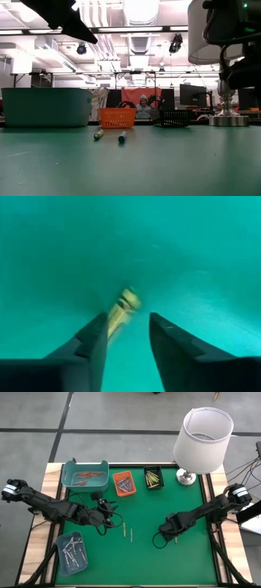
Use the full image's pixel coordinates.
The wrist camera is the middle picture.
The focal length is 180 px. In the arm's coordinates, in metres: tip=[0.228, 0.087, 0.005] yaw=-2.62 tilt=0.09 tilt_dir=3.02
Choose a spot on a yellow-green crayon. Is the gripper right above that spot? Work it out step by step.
Yellow-green crayon: pixel (122, 307)
Where the gripper would land: (130, 313)
Error right in the picture ≈ -0.005 m
Error up in the picture ≈ 0.005 m
Picture right, in the arm's axes = (cos(yaw), sin(yaw)) = (cos(-2.62), sin(-2.62)) = (-0.867, -0.498)
Picture up, in the arm's axes = (-sin(yaw), cos(yaw)) = (0.498, -0.867)
Move = error right · picture right + error up · picture up = -0.005 · (-0.867, -0.498) + 0.005 · (0.498, -0.867) = (0.007, -0.002) m
New position = tip + move = (0.228, 0.087) + (0.007, -0.002) = (0.235, 0.085) m
Length of the move = √(0.007² + (-0.002)²) = 0.007 m
Lined up (within 0.02 m)? 0.007 < 0.02, so yes
